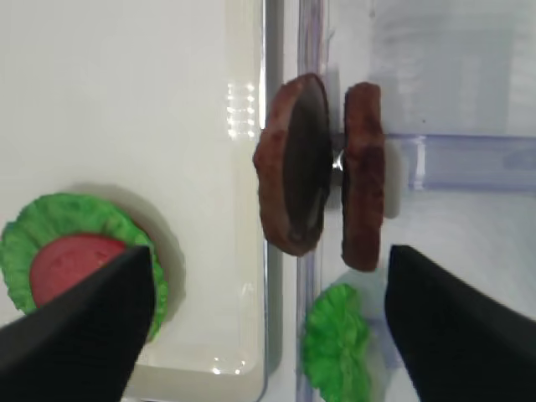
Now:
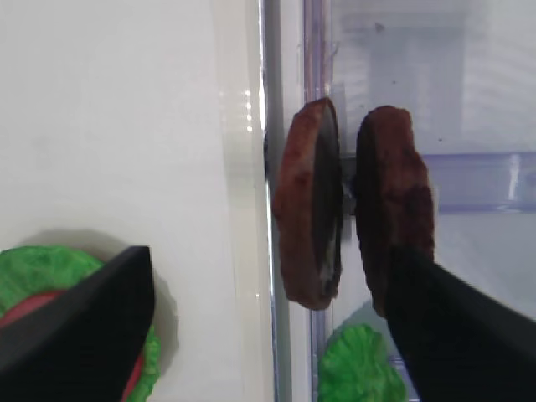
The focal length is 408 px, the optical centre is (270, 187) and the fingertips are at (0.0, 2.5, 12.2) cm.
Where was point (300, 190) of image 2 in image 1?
[275, 145]
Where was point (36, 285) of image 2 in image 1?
[67, 228]
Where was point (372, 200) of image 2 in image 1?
[344, 164]
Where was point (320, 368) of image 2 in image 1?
[307, 322]
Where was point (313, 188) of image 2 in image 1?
[287, 144]
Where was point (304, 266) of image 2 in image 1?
[276, 210]
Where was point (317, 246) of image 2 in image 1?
[289, 194]
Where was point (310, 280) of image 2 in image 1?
[281, 222]
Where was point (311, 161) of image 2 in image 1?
[286, 122]
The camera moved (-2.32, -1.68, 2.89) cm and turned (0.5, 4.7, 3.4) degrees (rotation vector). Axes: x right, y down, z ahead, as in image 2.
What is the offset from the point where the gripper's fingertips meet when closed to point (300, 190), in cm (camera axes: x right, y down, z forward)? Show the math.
In image 1: (275, 145)
Lens distortion: small
With the camera's turn undone = (275, 145) rotated by (-0.5, -4.7, -3.4) degrees = (239, 149)
Parallax in x = 239 - 300 = -61 px
Pixels from centre = 239 - 270 = -31 px
Depth = (focal length * move right - pixels from centre * move ahead) / parallax = (408 * (-2.32) - (-31) * 2.89) / (-61) = (-946.56 - (-89.59)) / (-61) = -856.97 / (-61) = 14.0 cm
Right of the camera = (x - centre x) * depth / focal length = (300 - 270) * 14.0 / 408 = 1.0 cm
Down from the camera = (y - centre y) * depth / focal length = (190 - 187) * 14.0 / 408 = 0.1 cm
From the fingertips = (right, down, depth) - fingertips = (1.0, 0.1, 14.0) - (0.0, 2.5, 12.2) = (1.0, -2.4, 1.8) cm
Between the fingers? no
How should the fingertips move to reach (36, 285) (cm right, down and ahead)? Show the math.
In image 1: (67, 228)
Lens distortion: small
With the camera's turn undone = (67, 228) rotated by (-0.5, -4.7, -3.4) degrees = (26, 247)
Parallax in y = 247 - 285 = -38 px
Pixels from centre = 247 - 187 = 60 px
Depth = (focal length * move down - pixels from centre * move ahead) / parallax = (408 * (-1.68) - 60 * 2.89) / (-38) = (-685.44 - 173.4) / (-38) = -858.84 / (-38) = 22.6 cm
Right of the camera ~ -12.8 cm
Down from the camera ~ 5.3 cm
From the fingertips = (right, down, depth) - fingertips = (-12.8, 5.3, 22.6) - (0.0, 2.5, 12.2) = (-12.8, 2.8, 10.4) cm
Between the fingers? no
